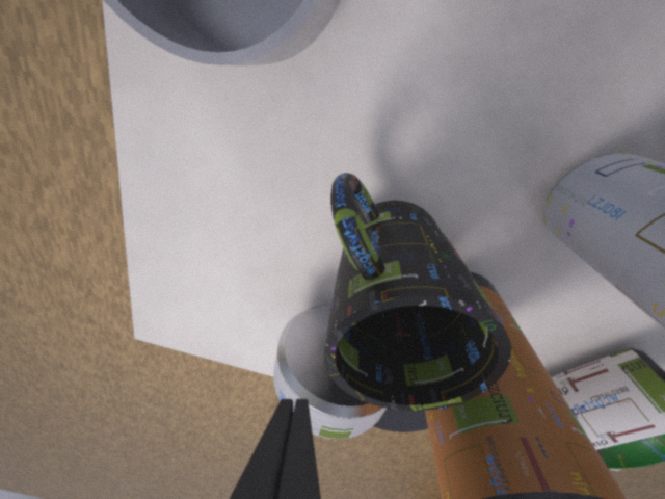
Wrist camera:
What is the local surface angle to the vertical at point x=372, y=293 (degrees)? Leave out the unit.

1

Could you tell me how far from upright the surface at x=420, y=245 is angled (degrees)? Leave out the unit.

3

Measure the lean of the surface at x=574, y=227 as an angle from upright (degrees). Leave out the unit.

0

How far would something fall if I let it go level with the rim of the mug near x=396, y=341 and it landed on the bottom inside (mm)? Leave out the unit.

88

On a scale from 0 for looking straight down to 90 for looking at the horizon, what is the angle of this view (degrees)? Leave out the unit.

33

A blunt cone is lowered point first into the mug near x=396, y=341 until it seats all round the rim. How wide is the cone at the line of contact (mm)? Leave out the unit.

63

